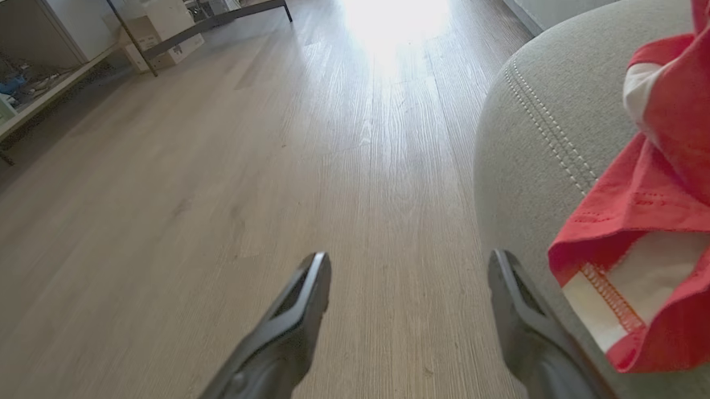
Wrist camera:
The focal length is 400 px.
Query: What's the depth to the seat near (579, 82), in m? Digits only.
Result: 0.223
